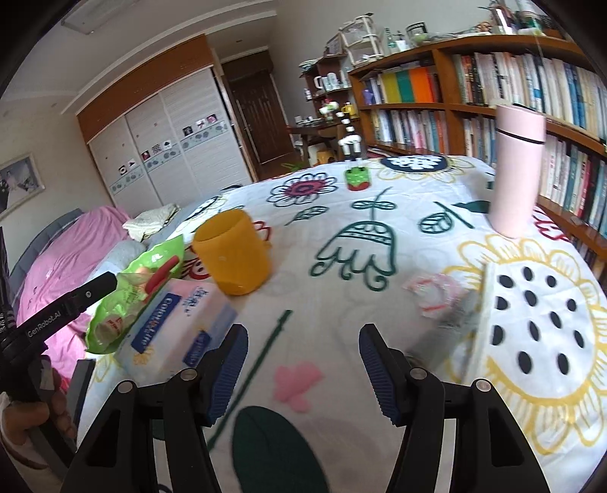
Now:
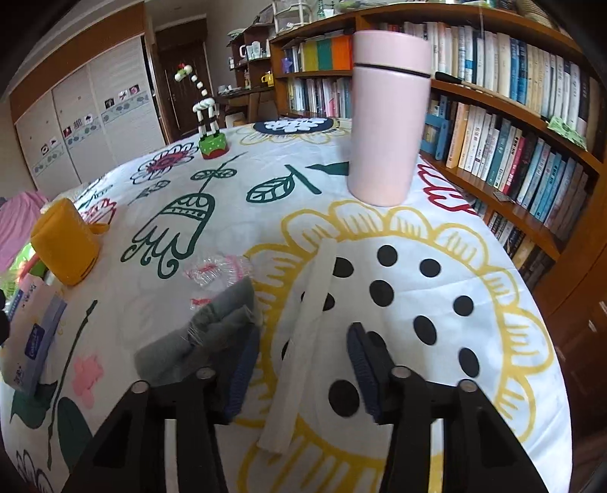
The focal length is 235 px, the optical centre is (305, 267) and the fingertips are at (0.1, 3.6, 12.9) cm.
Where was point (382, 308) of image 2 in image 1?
[533, 307]
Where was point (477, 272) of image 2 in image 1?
[575, 283]
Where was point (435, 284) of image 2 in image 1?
[555, 291]
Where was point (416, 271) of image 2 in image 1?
[545, 284]
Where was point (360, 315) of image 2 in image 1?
[524, 313]
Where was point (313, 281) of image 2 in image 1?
[494, 292]
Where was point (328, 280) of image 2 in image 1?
[501, 290]
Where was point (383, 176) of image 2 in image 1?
[517, 216]
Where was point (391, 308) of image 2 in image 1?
[537, 307]
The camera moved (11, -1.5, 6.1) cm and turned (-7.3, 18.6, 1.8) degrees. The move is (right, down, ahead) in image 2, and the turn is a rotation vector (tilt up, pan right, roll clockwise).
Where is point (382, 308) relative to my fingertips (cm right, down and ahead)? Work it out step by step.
Same point in image 1: (533, 307)
Lens distortion: too large to triangulate
Depth by eye ≈ 13.7 cm
Right of the camera ≈ 4.8 cm
Down from the camera ≈ 2.5 cm
From the fingertips = (right, down, depth) - fingertips = (4.8, 2.5, 13.7) - (0.1, 3.6, 12.9) = (4.7, -1.1, 0.8) cm
Between the fingers? maybe
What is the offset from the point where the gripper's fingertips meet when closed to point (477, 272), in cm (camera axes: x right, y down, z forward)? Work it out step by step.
Same point in image 1: (575, 283)
Lens distortion: too large to triangulate
Depth by eye ≈ 14.8 cm
Right of the camera ≈ 13.5 cm
Down from the camera ≈ 0.4 cm
From the fingertips = (right, down, depth) - fingertips = (13.5, 0.4, 14.8) - (0.1, 3.6, 12.9) = (13.4, -3.2, 1.9) cm
Between the fingers? no
